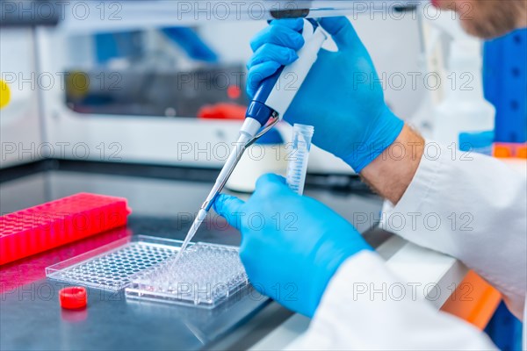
width of the blue nitrile glove seen at (290, 243) in scene	96 mm
width of the micropipette in scene	33 mm
bigger one among the micropipette and the clear microplate seen at (114, 261)	the micropipette
